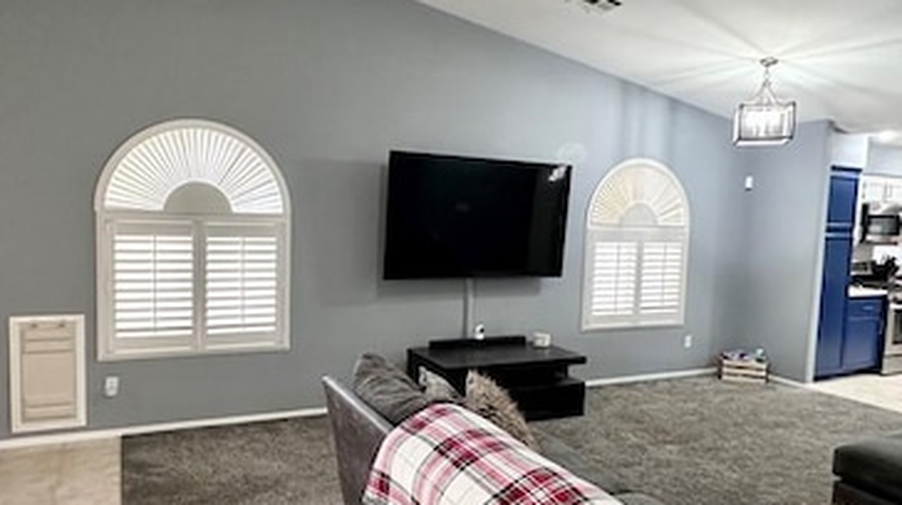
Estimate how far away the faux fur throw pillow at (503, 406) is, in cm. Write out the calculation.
Edges: (463, 395), (536, 441)
True size ≈ 30.8 cm
Size in pixels = √((536 - 463)² + (441 - 395)²) = 86 px
Focal length ≈ 670 px
Distance from the camera = focal length · true size / size in pixels = 670 · 30.8 / 86 = 240.0 cm
